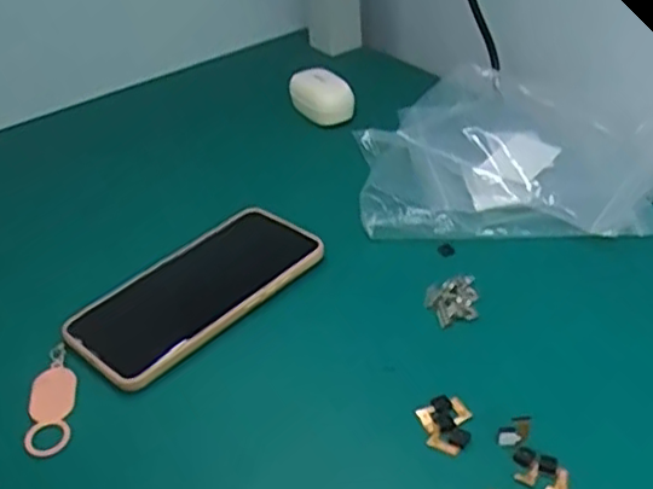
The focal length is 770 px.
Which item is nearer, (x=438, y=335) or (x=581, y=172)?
(x=438, y=335)

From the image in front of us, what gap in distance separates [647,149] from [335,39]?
0.35m

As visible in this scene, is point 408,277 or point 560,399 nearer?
point 560,399

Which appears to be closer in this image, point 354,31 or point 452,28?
point 354,31

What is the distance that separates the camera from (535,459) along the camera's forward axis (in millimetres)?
374

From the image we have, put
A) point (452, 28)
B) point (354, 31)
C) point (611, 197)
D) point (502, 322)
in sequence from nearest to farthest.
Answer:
point (502, 322)
point (611, 197)
point (354, 31)
point (452, 28)

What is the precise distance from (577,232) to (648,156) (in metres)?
0.07

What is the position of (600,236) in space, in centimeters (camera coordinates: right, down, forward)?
(17.4, -0.5, 49.4)

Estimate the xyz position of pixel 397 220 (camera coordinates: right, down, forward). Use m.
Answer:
(0.049, -0.017, 0.533)

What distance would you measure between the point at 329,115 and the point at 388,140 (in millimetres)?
69

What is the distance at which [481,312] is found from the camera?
464 mm

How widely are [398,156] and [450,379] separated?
0.22 meters

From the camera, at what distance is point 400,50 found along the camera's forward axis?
0.94m

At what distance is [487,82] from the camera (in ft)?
2.10

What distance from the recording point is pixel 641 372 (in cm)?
44.2

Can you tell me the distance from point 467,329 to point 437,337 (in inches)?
0.79

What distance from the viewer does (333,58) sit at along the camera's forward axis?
776 mm

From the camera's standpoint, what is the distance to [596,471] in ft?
1.22

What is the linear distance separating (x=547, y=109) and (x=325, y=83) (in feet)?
0.61

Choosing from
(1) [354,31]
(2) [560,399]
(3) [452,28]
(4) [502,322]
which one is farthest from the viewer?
(3) [452,28]

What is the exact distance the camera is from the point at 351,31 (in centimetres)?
79.3

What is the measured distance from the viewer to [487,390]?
417 mm

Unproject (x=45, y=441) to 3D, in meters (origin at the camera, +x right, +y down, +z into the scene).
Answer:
(-0.149, 0.104, 0.404)
